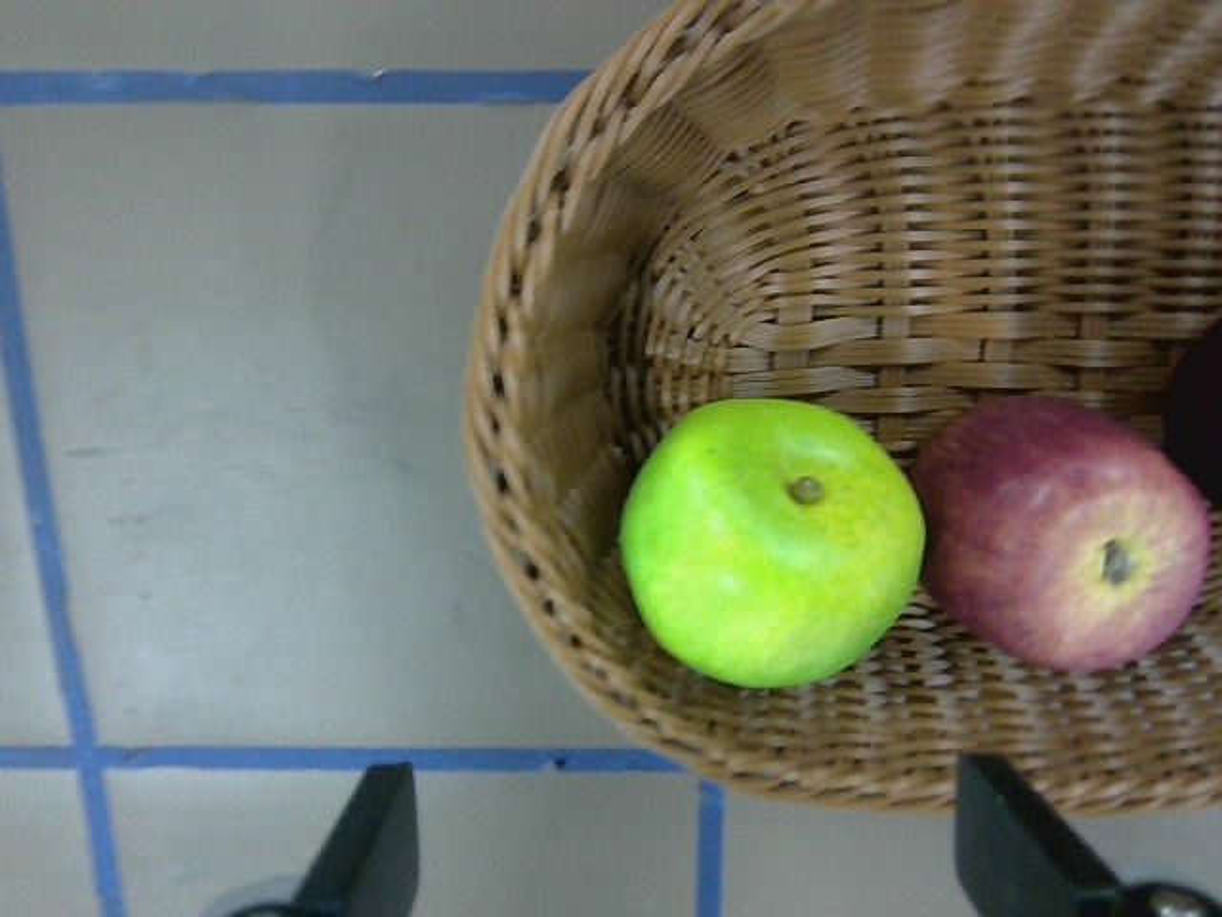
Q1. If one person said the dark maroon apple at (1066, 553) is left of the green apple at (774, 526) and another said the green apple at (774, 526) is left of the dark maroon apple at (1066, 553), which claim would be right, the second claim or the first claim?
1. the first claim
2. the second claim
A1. 2. the second claim

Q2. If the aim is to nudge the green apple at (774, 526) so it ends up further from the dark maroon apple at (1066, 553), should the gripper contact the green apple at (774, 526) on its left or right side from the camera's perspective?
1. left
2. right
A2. 2. right

